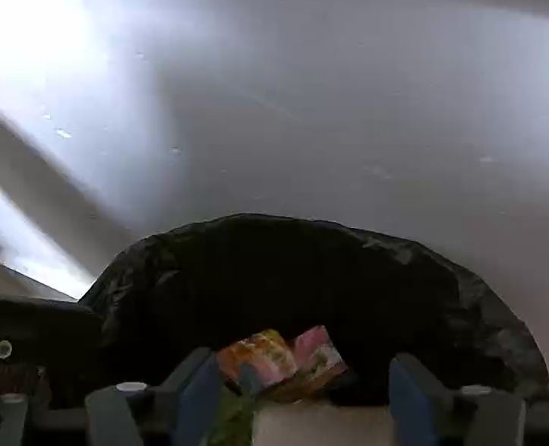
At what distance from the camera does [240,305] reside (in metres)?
0.40

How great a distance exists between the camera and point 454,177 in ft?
0.89

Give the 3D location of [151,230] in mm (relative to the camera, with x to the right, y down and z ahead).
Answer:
(-106, 6, 479)

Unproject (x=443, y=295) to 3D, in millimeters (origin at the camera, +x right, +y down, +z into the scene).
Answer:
(96, 41, 309)

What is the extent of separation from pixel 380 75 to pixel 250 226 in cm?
15.7

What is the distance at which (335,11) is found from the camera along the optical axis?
0.734 ft

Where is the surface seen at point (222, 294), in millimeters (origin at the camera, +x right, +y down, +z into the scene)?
(-37, 50, 395)

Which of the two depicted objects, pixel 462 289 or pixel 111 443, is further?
pixel 462 289

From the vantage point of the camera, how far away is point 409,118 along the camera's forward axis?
0.26 m

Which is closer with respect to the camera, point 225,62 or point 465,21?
point 465,21

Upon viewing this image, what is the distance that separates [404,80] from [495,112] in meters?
0.04

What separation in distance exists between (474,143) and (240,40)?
0.12 m

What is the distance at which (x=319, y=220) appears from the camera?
357 millimetres

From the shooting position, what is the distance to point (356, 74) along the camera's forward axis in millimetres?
248

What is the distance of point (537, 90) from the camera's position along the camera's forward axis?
209 millimetres

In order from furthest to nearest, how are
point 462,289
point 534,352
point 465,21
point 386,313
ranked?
1. point 386,313
2. point 462,289
3. point 534,352
4. point 465,21

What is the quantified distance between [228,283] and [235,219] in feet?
0.16

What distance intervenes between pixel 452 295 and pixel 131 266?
0.655 ft

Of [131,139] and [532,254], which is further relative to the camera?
[131,139]

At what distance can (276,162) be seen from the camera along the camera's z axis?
1.071ft

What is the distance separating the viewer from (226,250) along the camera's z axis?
0.38 m

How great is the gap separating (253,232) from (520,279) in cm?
17.2

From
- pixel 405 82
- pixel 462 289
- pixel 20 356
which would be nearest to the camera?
pixel 20 356
